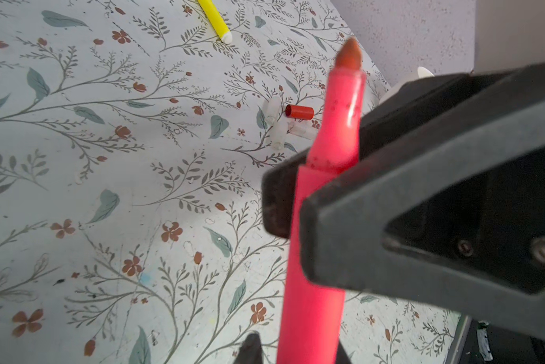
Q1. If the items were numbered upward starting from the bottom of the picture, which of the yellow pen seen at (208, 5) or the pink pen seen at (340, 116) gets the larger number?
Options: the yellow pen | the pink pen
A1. the yellow pen

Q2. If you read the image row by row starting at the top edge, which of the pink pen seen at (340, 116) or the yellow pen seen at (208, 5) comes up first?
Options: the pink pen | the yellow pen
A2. the yellow pen

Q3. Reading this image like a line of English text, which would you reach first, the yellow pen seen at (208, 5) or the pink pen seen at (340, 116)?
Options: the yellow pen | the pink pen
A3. the yellow pen

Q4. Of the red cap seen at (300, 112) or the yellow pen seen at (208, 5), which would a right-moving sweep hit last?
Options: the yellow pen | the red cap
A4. the red cap

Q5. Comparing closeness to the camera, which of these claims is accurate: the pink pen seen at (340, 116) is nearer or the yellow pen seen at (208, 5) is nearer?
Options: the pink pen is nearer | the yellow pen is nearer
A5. the pink pen is nearer

